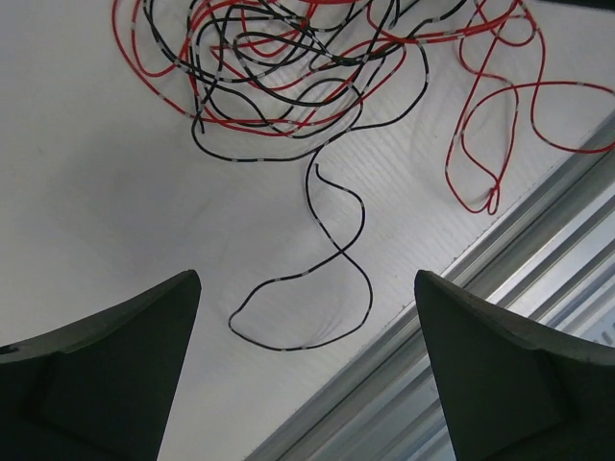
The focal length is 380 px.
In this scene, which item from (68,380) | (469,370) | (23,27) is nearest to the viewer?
(68,380)

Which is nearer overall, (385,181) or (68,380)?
(68,380)

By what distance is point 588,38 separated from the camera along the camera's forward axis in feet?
0.675

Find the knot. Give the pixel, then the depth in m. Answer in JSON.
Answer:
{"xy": [280, 78], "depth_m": 0.182}

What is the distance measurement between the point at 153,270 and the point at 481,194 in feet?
0.639

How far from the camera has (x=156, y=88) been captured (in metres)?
0.173

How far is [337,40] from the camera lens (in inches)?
7.14

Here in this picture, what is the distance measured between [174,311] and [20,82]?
0.129 metres

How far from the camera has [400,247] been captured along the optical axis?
228mm

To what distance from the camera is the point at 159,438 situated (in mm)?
112

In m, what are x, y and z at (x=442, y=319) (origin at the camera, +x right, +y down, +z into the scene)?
(0.042, 0.026, 0.119)

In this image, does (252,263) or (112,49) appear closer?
(112,49)

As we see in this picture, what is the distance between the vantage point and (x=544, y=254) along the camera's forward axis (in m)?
0.252

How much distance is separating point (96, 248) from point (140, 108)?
0.075 metres

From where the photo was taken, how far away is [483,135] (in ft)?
0.700

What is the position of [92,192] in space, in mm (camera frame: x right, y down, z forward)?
(-106, -22, 183)

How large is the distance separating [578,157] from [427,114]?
0.110m

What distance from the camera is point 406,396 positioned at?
270mm
